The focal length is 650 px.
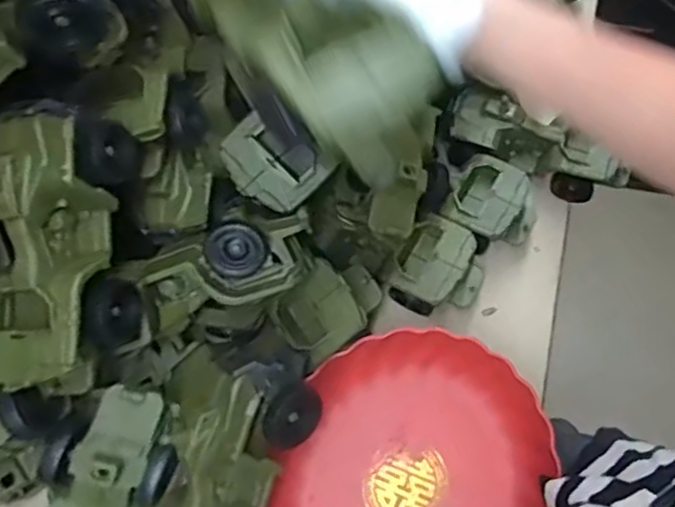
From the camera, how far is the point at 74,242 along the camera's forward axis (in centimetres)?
51.1

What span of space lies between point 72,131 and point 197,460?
0.237 m

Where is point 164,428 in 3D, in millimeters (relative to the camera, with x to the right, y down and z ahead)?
(-118, 126, 547)

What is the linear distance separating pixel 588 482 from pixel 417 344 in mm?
181

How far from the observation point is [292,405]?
0.515 m

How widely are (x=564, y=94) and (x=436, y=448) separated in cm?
35.7

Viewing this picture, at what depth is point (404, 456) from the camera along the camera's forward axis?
23.17 inches

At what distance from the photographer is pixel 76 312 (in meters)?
0.473

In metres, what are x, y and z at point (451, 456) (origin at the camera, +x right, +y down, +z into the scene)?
(0.105, 0.174, 0.579)

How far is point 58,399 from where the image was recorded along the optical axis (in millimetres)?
537

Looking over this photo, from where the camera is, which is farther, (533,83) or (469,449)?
(469,449)

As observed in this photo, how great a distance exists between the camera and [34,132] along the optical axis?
1.575 ft

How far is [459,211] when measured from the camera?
59.4 cm

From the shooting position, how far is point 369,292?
581 mm

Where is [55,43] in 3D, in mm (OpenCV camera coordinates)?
(-162, -129, 431)

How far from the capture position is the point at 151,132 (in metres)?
0.528

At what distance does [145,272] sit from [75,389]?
0.094m

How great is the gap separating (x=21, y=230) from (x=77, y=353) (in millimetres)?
87

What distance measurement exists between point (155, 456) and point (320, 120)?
32.4cm

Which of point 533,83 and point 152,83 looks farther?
point 152,83
